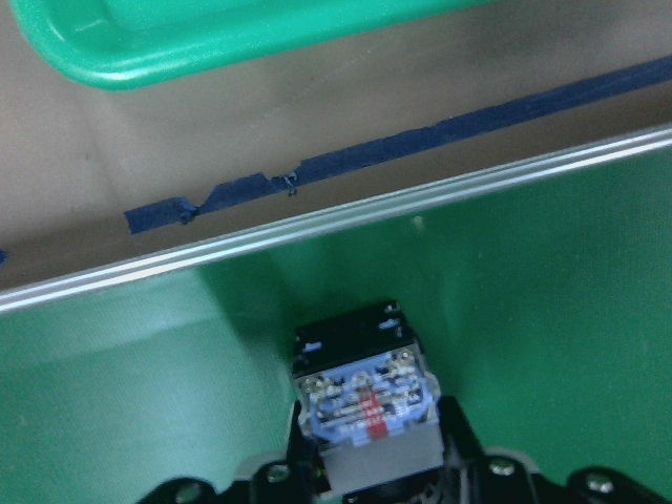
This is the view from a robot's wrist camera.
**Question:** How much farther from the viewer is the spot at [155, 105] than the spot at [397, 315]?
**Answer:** 4.2 centimeters

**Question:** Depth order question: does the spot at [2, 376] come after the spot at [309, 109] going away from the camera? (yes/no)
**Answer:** no

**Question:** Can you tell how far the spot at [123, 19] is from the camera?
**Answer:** 17.7 centimeters

